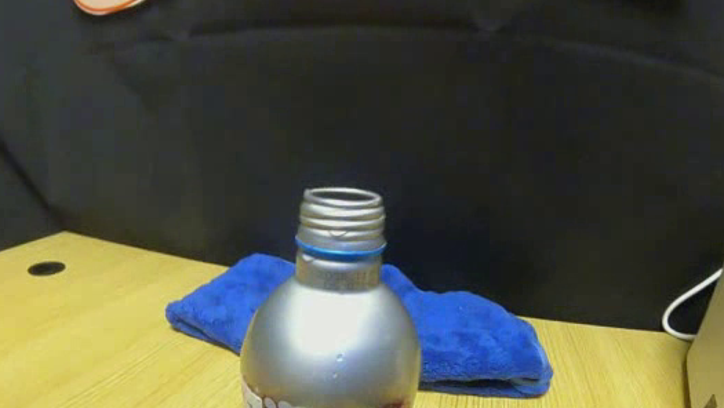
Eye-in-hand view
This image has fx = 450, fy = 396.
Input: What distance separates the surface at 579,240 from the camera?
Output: approximately 0.383 m
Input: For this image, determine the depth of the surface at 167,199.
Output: approximately 0.469 m
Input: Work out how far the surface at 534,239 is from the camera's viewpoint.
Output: approximately 0.395 m
